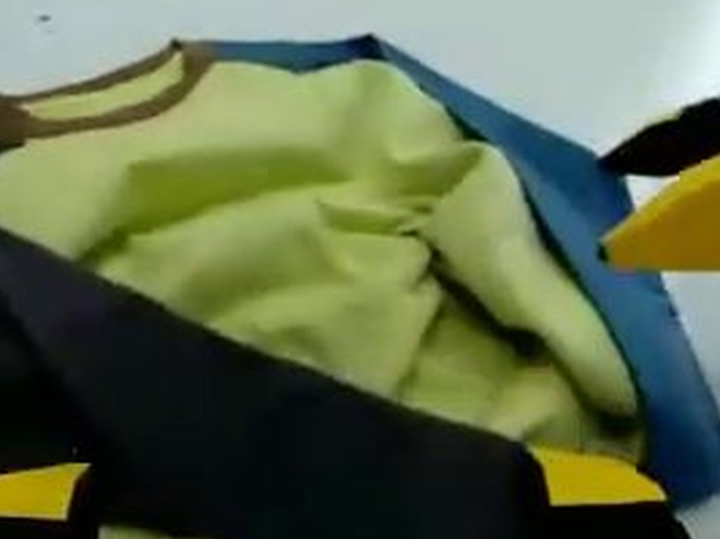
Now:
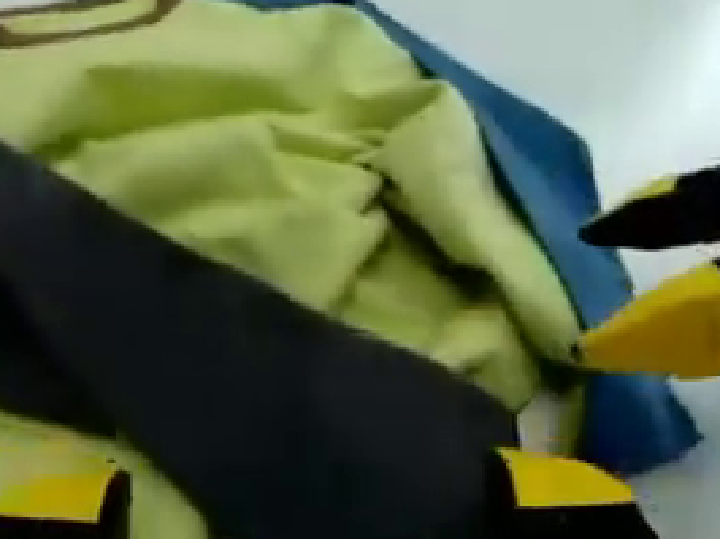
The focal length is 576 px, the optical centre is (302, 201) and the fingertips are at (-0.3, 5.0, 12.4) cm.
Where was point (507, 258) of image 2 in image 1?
[556, 316]
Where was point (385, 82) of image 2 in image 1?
[425, 145]
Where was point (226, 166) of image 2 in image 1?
[277, 251]
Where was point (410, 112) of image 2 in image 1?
[454, 178]
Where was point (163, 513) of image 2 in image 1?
out of view
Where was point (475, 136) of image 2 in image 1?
[517, 192]
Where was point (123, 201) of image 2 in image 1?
[179, 301]
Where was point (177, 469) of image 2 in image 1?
out of view
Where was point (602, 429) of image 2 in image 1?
[658, 466]
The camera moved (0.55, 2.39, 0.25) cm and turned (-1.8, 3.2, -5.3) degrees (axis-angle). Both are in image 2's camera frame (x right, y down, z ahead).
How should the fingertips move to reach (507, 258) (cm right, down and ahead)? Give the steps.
Match in image 1: (556, 316)
Lens distortion: too large to triangulate
Estimated depth ≈ 18.3 cm
Right of the camera ≈ 6.9 cm
Down from the camera ≈ 1.9 cm
Offset = (right, down, depth) - fingertips = (6.9, 1.9, 18.3) - (-0.3, 5.0, 12.4) = (7.2, -3.1, 5.9) cm
If I closed now, would that point be between the fingertips? no
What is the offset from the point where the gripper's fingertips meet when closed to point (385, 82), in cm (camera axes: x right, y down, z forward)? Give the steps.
Match in image 1: (425, 145)
Lens distortion: small
Without the rotation = (425, 145) rotated by (1.8, -3.2, 5.3) degrees = (398, 137)
Disparity in y = 137 - 82 = 55 px
Pixels from centre = 137 - 201 = -64 px
Depth = (focal length * move down - pixels from centre * move ahead) / disparity = (576 * 2.39 - (-64) * 0.25) / 55 = (1376.64 - (-16)) / 55 = 1392.64 / 55 = 25.3 cm
Right of the camera ≈ 3.8 cm
Down from the camera ≈ -5.4 cm
Offset = (right, down, depth) - fingertips = (3.8, -5.4, 25.3) - (-0.3, 5.0, 12.4) = (4.1, -10.4, 12.9) cm
If I closed now, would that point be between the fingertips? no
